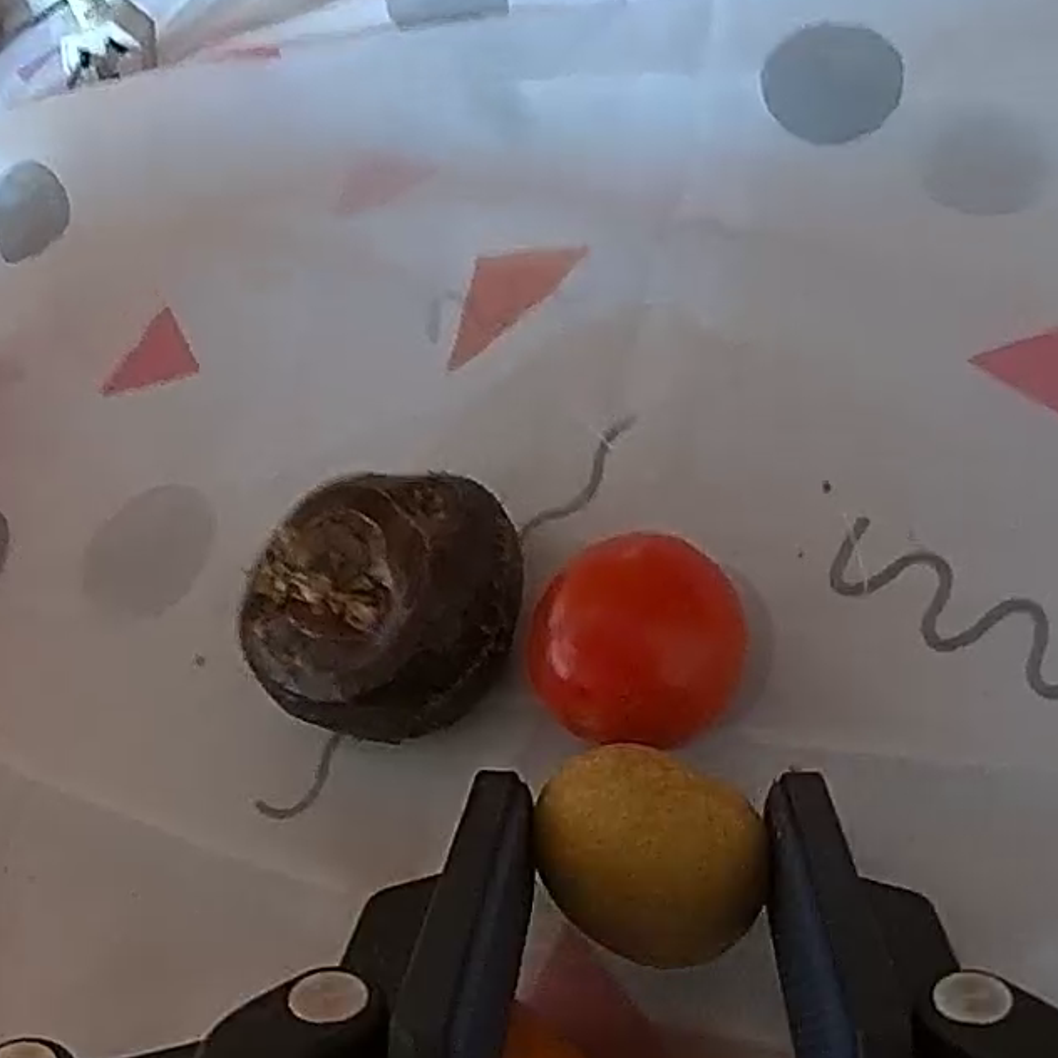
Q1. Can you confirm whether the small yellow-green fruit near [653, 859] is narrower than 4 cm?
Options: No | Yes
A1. Yes

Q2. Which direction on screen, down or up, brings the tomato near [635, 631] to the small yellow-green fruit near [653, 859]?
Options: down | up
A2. down

